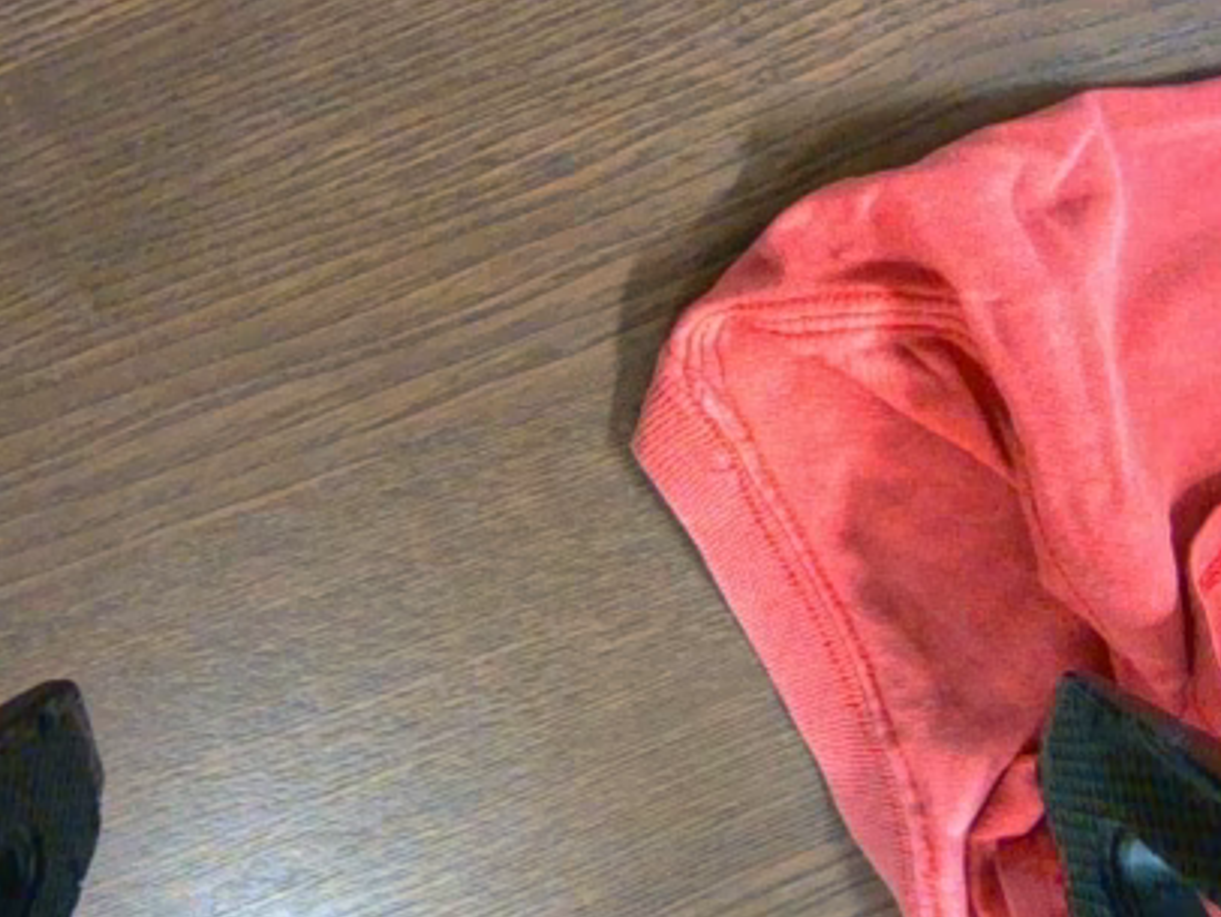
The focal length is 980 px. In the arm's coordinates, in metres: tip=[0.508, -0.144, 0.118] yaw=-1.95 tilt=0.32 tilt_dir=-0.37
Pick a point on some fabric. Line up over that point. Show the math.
Fabric: at (1093, 413)
Spot straight below the gripper: (573, 461)
Offset right in the picture: about 0.101 m
Offset up in the picture: about 0.017 m
Picture right, in the arm's axes = (cos(yaw), sin(yaw)) = (cos(-1.95), sin(-1.95)) = (-0.370, -0.929)
Picture up, in the arm's axes = (-sin(yaw), cos(yaw)) = (0.929, -0.370)
Move = offset right * picture right + offset up * picture up = 0.101 * (-0.370, -0.929) + 0.017 * (0.929, -0.370) = (-0.022, -0.100) m
Goal = tip + move = (0.508, -0.144) + (-0.022, -0.100) = (0.486, -0.244) m
Length of the move = sqrt((-0.022)^2 + (-0.100)^2) = 0.102 m
Lined up before moving (within 0.02 m)? 0.102 >= 0.02, so no
